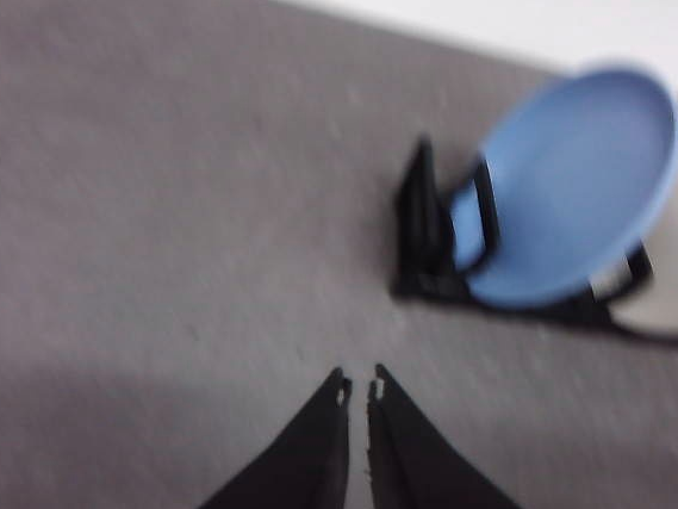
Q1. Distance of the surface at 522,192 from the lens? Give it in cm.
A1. 45.9 cm

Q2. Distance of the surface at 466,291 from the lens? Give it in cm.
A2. 41.8 cm

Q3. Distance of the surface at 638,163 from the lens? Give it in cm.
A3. 35.8 cm

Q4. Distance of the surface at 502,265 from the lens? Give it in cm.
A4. 43.0 cm

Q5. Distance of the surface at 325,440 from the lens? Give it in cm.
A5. 9.3 cm

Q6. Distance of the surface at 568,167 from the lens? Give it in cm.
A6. 43.3 cm

